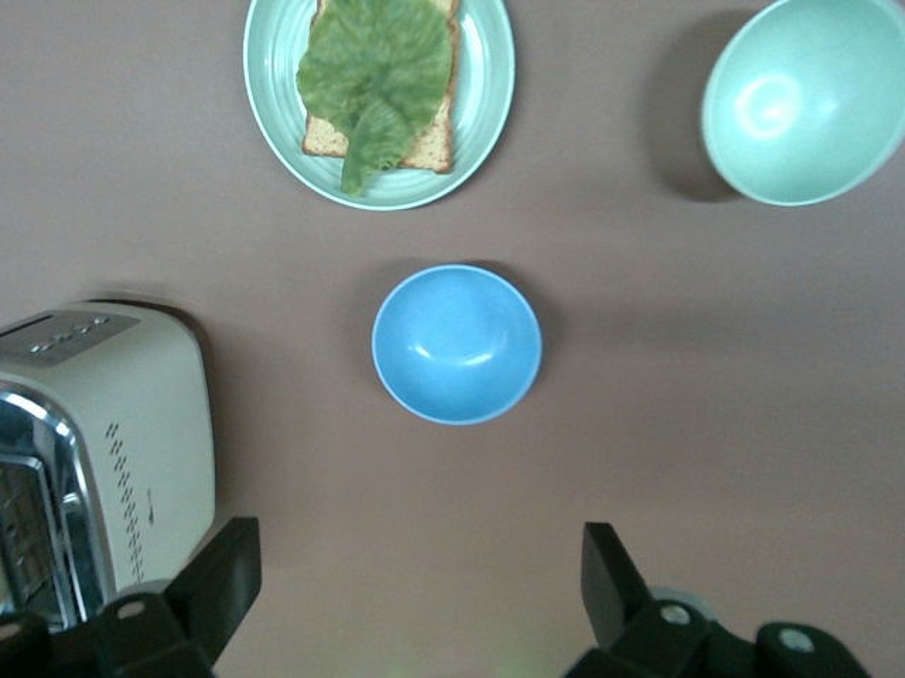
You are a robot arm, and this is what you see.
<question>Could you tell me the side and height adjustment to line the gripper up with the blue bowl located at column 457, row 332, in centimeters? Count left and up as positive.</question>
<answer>-1.0, 4.5</answer>
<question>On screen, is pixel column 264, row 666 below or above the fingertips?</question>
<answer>below</answer>
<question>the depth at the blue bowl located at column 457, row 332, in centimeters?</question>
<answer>47.7</answer>
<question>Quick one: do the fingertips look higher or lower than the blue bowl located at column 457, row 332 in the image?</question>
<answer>lower</answer>
